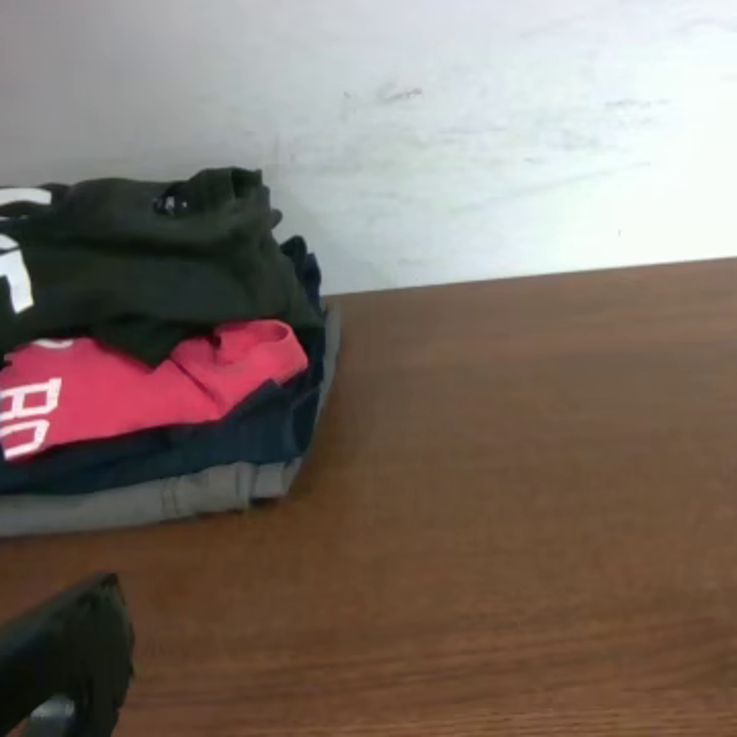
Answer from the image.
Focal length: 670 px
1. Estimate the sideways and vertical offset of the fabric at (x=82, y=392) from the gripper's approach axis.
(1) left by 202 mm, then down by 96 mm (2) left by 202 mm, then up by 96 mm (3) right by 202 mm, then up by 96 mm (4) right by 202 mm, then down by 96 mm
1
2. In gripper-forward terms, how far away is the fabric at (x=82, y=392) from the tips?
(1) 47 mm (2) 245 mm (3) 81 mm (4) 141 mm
2
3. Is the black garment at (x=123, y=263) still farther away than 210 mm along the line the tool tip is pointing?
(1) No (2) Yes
2
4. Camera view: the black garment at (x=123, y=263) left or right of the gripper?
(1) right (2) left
2
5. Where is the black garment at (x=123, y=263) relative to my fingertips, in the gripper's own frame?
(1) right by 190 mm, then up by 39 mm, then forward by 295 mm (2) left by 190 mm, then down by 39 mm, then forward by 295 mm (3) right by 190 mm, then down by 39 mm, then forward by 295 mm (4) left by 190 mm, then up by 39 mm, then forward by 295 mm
2
